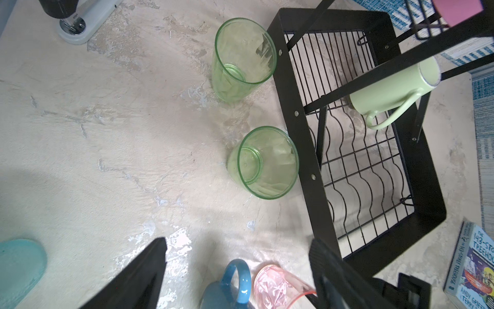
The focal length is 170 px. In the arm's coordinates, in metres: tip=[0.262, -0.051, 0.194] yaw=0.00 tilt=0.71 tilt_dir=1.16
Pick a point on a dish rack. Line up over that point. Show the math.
Dish rack: pixel (373, 194)
Where the gripper would land: (200, 206)
Error right in the image ≈ 0.362 m
Error up in the image ≈ 0.008 m
Image right, in the arm's axes = (cos(yaw), sin(yaw)) = (cos(0.00), sin(0.00)) = (1.000, 0.000)
Image up, in the arm's axes = (-sin(yaw), cos(yaw)) = (0.000, 1.000)
Move = error right · image right + error up · image up = 0.362 · (1.000, 0.000) + 0.008 · (0.000, 1.000) = (0.362, 0.008) m
Goal = tip + move = (0.262, -0.051) + (0.362, 0.008) = (0.624, -0.043) m
Distance to move = √(0.362² + 0.008²) = 0.362 m
Lined up to begin with (within 0.02 m)? 0.362 ≥ 0.02, so no
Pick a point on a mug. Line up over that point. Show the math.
Mug: pixel (395, 92)
Where the gripper would land: (200, 206)
Error right in the image ≈ 0.306 m
Error up in the image ≈ 0.172 m
Image right, in the arm's axes = (cos(yaw), sin(yaw)) = (cos(0.00), sin(0.00)) = (1.000, 0.000)
Image up, in the arm's axes = (-sin(yaw), cos(yaw)) = (0.000, 1.000)
Move = error right · image right + error up · image up = 0.306 · (1.000, 0.000) + 0.172 · (0.000, 1.000) = (0.306, 0.172) m
Goal = tip + move = (0.262, -0.051) + (0.306, 0.172) = (0.568, 0.121) m
Distance to move = √(0.306² + 0.172²) = 0.351 m
Lined up to begin with (within 0.02 m)? 0.351 ≥ 0.02, so no
